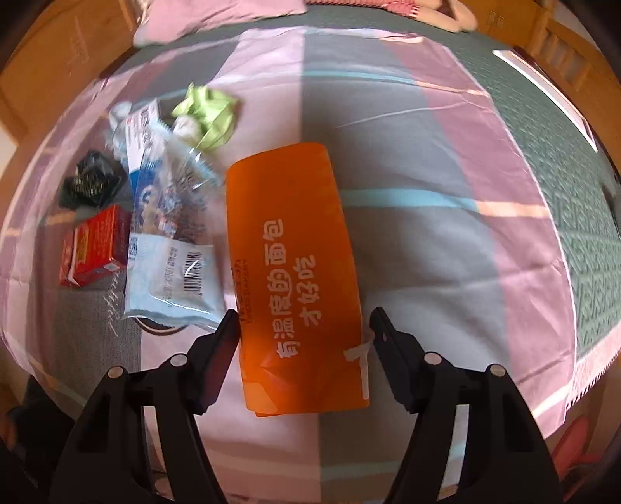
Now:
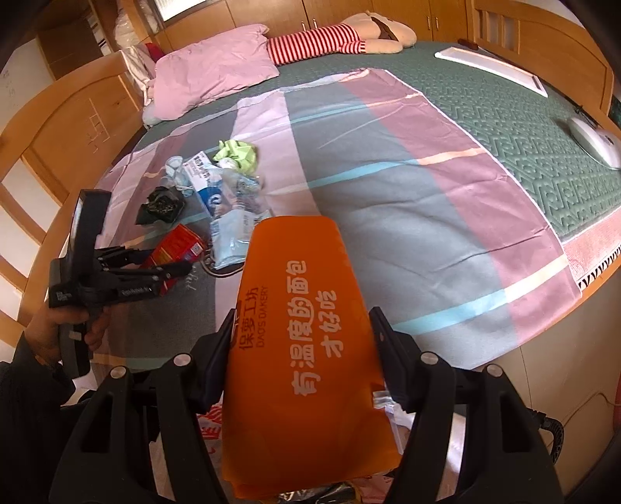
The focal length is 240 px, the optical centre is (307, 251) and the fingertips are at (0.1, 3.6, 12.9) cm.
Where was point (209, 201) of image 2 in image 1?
[140, 196]
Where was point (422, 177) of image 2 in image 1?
[479, 240]
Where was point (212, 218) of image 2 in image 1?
[134, 227]
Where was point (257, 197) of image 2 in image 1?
[211, 201]
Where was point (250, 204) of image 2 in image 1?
[189, 223]
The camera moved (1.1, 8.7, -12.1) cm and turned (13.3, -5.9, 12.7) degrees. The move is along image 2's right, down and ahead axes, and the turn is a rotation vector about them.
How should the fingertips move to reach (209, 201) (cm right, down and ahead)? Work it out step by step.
Match in image 1: (140, 196)
Lens distortion: large, but it has little effect on this depth
Corrected for the turn = (140, 196) rotated by (-13.3, 5.9, -12.7) degrees = (174, 286)
Parallax in y = 286 - 201 = 85 px
Pixels from centre = 286 - 251 = 35 px
Depth = (focal length * move down - pixels from centre * move ahead) / parallax = (240 * 8.7 - 35 * (-12.1)) / 85 = (2088 - (-423.5)) / 85 = 2511.5 / 85 = 29.5 cm
Right of the camera: about -13.1 cm
Down from the camera: about -6.6 cm
Offset = (right, down, depth) - fingertips = (-13.1, -6.6, 29.5) - (0.1, 3.6, 12.9) = (-13.2, -10.2, 16.6) cm
Between the fingers? no
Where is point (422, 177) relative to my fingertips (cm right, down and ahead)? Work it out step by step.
Match in image 1: (479, 240)
Lens distortion: too large to triangulate
Depth by eye: about 26.7 cm
Right of the camera: about 14.5 cm
Down from the camera: about -9.3 cm
Offset = (right, down, depth) - fingertips = (14.5, -9.3, 26.7) - (0.1, 3.6, 12.9) = (14.4, -12.9, 13.8) cm
Between the fingers? no
